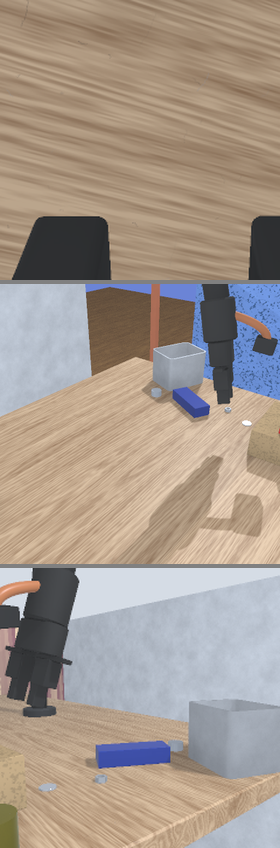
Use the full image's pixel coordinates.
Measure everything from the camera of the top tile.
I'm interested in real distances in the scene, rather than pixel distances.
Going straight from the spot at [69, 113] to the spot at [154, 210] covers 47 millimeters.
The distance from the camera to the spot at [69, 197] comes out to 192 millimeters.
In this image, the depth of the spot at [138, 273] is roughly 202 millimeters.
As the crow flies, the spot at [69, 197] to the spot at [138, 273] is 39 millimeters.
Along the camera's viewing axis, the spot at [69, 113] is 185 millimeters out.
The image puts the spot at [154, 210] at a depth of 197 millimeters.
